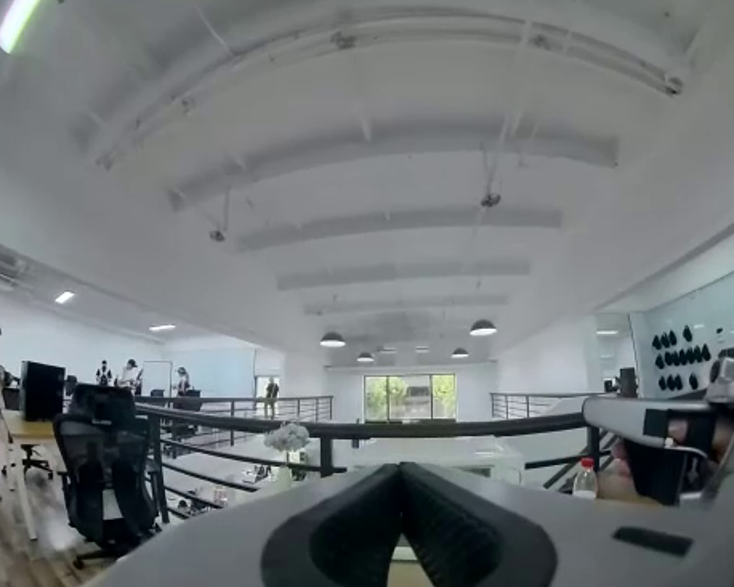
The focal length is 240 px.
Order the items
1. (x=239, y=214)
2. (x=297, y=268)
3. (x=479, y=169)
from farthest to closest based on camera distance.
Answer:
(x=297, y=268) > (x=239, y=214) > (x=479, y=169)

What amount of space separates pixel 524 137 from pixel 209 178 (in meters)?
3.577

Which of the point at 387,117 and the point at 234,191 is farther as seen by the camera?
the point at 234,191

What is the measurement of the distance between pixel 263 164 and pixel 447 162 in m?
2.074

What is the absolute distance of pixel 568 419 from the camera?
82.6 centimetres

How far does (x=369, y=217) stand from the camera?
142.52 inches

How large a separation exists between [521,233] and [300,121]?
340.4 centimetres

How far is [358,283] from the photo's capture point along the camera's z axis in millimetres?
4956

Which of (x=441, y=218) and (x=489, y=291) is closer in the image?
(x=441, y=218)

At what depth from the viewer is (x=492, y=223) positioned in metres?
3.284

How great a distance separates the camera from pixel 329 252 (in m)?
4.381

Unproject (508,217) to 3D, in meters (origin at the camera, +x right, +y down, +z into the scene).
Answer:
(2.045, -1.196, 3.217)

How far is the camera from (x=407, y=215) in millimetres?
3562

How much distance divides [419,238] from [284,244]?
219.1cm

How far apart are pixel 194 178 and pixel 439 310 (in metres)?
5.291

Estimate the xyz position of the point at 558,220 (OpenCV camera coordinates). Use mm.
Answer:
(2891, -1256, 3085)

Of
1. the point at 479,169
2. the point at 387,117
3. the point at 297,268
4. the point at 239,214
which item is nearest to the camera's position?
the point at 387,117

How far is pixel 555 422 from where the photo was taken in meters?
0.836

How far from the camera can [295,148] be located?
8.178 feet

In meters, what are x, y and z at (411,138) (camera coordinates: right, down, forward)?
(0.415, -1.618, 2.343)

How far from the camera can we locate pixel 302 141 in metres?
2.418

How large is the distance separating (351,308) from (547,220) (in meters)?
4.350

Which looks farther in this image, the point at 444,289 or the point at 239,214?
the point at 444,289
